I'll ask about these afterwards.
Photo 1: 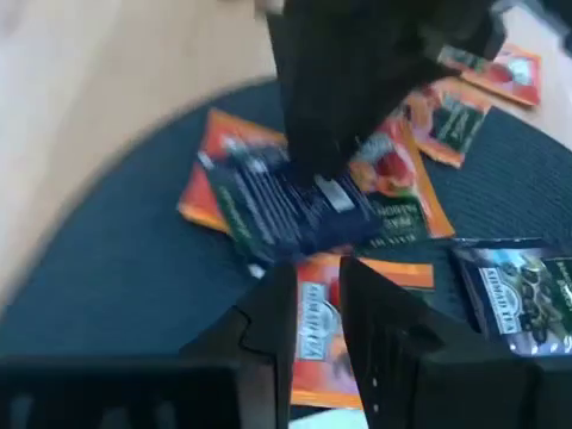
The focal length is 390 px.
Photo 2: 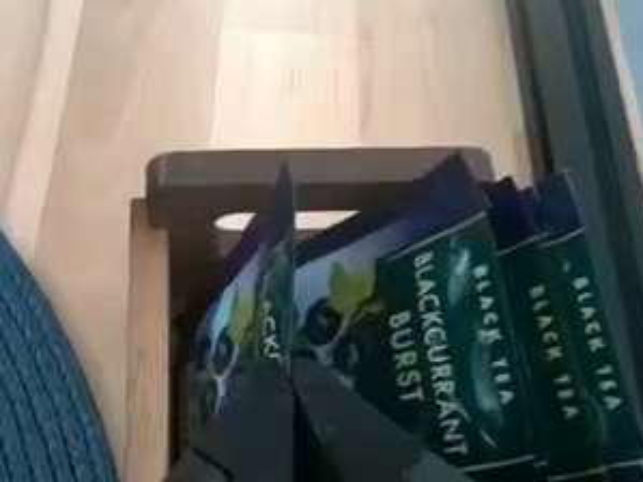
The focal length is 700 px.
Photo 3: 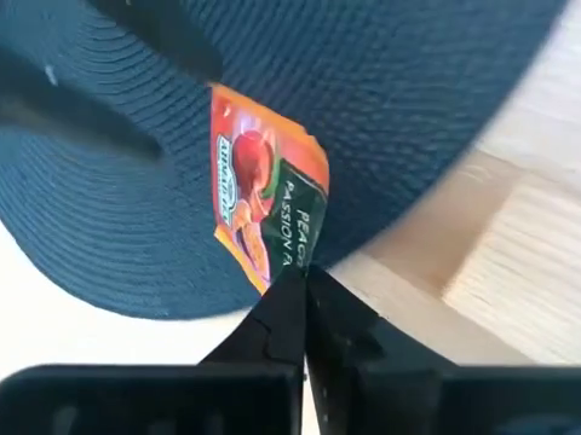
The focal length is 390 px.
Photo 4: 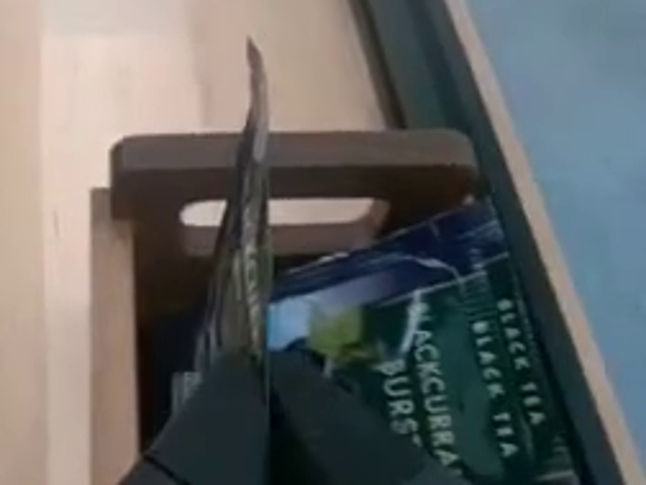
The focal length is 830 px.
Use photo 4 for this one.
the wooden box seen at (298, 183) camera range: 15.3 centimetres
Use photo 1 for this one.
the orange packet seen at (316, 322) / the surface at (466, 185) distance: 13.1 centimetres
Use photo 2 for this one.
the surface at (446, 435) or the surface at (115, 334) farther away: The surface at (115, 334)
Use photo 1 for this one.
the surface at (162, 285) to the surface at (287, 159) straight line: 8.9 centimetres
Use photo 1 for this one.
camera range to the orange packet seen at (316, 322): 16.3 centimetres
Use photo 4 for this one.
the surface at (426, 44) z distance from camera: 24.4 centimetres
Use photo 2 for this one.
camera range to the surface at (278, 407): 8.3 centimetres
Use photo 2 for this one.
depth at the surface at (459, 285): 13.4 centimetres
